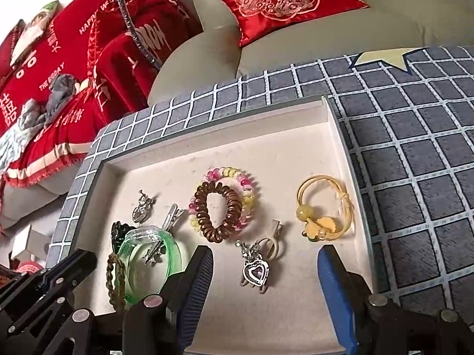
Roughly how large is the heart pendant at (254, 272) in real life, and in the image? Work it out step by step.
True span: about 1.9 cm
Edge pixels: (251, 283), (260, 258)
Apparent span = sqrt((260 - 251)^2 + (283 - 258)^2) = 27 px
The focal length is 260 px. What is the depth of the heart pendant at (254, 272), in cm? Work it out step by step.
Distance from the camera = focal length * true span / apparent span = 260 * 1.9 / 27 = 18.3 cm
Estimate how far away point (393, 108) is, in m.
0.235
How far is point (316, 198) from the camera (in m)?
0.204
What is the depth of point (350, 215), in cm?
17.8
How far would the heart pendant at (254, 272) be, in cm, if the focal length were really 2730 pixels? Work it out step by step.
Distance from the camera = focal length * true span / apparent span = 2730 * 1.9 / 27 = 192.1 cm
